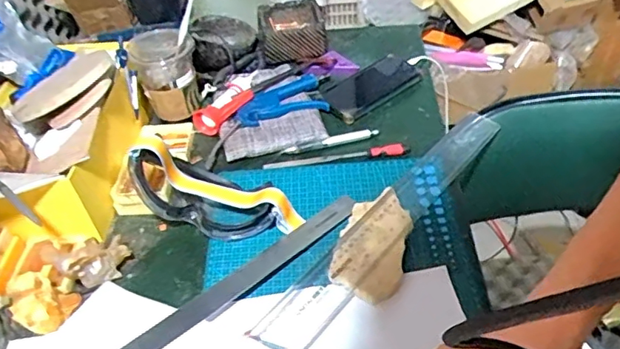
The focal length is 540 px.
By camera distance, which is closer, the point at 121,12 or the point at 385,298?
the point at 385,298

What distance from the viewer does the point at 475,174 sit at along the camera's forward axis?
0.803 meters

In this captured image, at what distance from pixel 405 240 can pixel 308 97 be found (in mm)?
312

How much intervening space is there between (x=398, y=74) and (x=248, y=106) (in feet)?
0.821

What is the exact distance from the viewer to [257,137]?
0.766m

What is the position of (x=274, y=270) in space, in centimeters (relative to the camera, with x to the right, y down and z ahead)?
(-4.0, 10.6, 59.6)

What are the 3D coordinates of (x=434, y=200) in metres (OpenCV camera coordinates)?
(0.155, 0.032, 0.672)

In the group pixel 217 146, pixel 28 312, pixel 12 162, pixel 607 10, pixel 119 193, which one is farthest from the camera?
pixel 607 10

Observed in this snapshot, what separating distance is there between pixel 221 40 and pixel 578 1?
110.2 cm

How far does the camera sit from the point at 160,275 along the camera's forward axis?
62.1 cm

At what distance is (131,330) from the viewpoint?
1.747ft

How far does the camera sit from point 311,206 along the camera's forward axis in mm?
684

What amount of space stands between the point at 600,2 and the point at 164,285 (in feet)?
4.954

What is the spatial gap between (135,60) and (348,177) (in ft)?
1.089

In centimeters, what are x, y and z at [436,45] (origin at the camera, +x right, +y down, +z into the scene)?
(35.6, -36.2, 151.6)

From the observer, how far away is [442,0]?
152.6 centimetres

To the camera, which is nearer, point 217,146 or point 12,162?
point 12,162

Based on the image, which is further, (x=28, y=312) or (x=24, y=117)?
(x=24, y=117)

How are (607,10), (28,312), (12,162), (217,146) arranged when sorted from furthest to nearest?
(607,10) → (217,146) → (12,162) → (28,312)

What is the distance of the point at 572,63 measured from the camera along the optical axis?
1.692 meters

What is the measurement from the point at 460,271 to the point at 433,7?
1112mm

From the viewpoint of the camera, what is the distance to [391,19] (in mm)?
1556

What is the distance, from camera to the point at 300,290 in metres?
0.579
